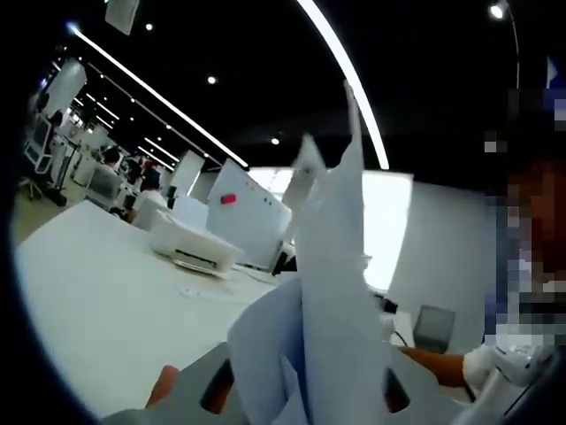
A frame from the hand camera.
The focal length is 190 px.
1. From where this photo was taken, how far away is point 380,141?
Estimated at 2063 millimeters.
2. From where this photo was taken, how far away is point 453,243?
Estimated at 1863 millimeters.
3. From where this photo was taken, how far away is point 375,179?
Estimated at 2937 millimeters.
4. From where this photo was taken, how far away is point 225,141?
Estimated at 4145 millimeters.
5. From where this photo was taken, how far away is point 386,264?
Estimated at 2288 millimeters.
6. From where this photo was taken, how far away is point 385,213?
Estimated at 2603 millimeters.
